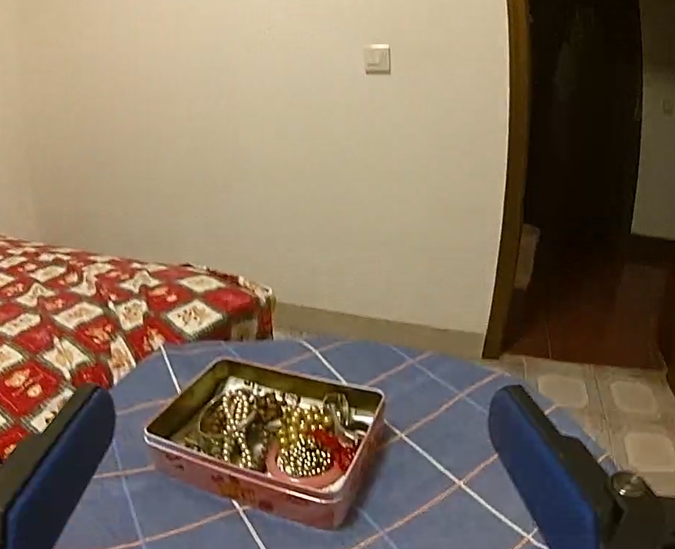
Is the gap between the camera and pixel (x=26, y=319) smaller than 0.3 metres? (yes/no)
no

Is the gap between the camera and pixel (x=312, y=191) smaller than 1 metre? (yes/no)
no

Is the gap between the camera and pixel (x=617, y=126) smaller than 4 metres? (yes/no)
yes

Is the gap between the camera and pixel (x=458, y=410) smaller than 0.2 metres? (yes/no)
no

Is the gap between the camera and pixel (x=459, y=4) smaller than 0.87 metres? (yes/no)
no

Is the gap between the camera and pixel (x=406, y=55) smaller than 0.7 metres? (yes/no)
no

